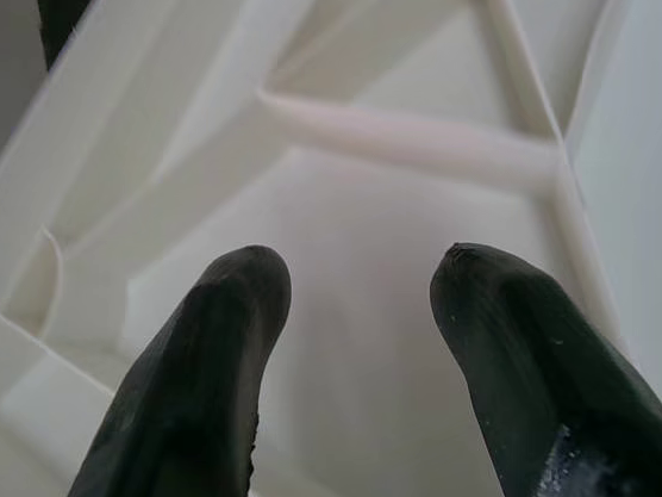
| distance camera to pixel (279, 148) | 181 mm |
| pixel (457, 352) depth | 88 mm |
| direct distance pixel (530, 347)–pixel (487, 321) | 10 mm |
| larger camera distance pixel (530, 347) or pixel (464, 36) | Pixel (464, 36) |
